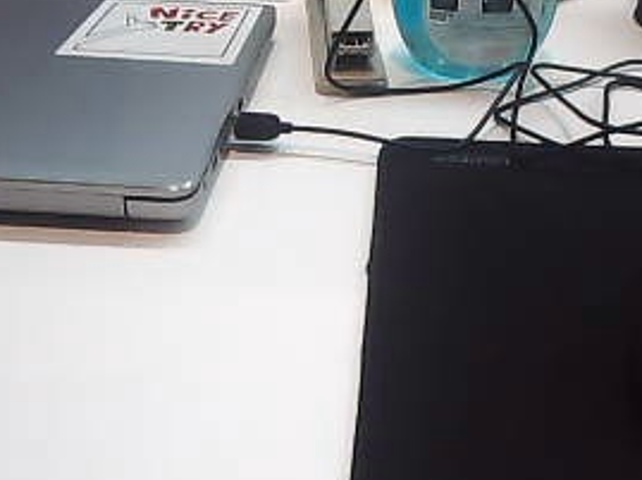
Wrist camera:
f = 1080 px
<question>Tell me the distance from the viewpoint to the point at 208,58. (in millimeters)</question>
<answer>Approx. 543 millimetres.</answer>
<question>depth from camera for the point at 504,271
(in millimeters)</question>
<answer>Approx. 408 millimetres.</answer>
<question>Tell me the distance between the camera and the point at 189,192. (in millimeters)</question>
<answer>Approx. 432 millimetres.</answer>
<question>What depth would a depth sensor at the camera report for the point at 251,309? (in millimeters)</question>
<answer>Approx. 394 millimetres.</answer>
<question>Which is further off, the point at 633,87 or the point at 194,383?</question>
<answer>The point at 633,87.</answer>
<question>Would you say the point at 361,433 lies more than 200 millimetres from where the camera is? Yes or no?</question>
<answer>Yes.</answer>
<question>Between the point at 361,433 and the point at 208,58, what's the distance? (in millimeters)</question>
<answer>Approx. 268 millimetres.</answer>
